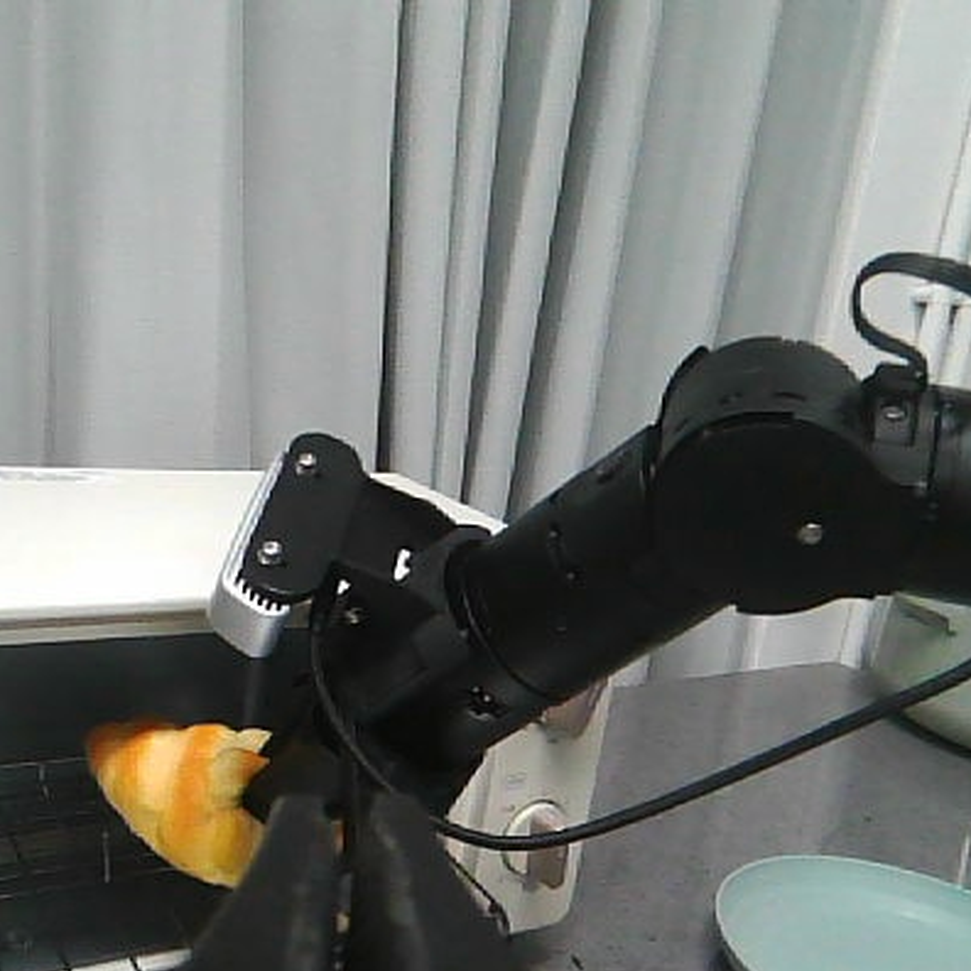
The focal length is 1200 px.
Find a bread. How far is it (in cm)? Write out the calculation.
Location: (172, 783)
Opposite edges: (168, 860), (178, 730)
Span in the image = √((178 - 168)² + (860 - 730)²) = 130 px
True span ≈ 5.2 cm
Distance = focal length × true span / span in the image = 1200 × 5.2 / 130 = 48.0 cm
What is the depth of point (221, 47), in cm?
68.9
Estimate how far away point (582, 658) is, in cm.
35.1
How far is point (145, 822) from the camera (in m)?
0.479
